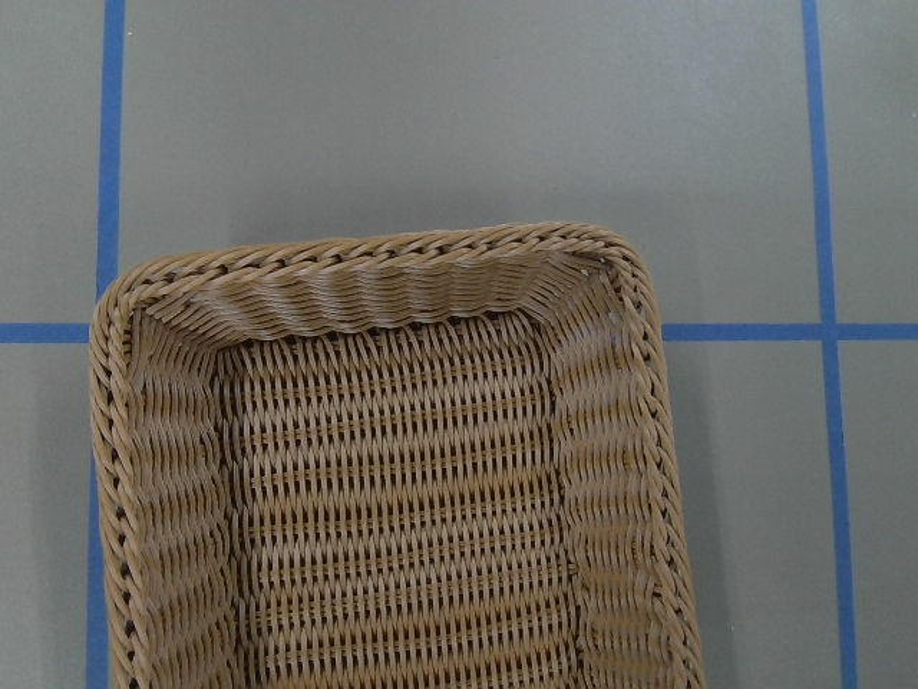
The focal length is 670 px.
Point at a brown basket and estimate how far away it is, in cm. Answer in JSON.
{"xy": [387, 460], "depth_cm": 34.1}
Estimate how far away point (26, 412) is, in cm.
33.3
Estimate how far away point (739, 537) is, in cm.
37.4
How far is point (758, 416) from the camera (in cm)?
38.2
